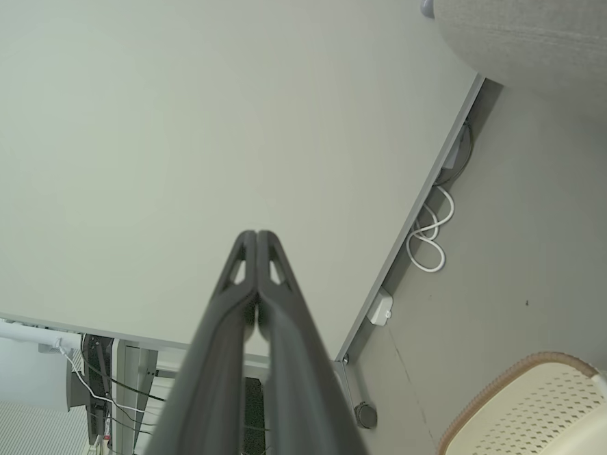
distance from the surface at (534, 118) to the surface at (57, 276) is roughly 110.8 cm
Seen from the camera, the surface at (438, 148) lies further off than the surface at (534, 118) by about 11.1 cm.
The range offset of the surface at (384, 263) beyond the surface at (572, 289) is 36.8 cm.
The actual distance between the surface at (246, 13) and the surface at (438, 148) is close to 47.9 cm.
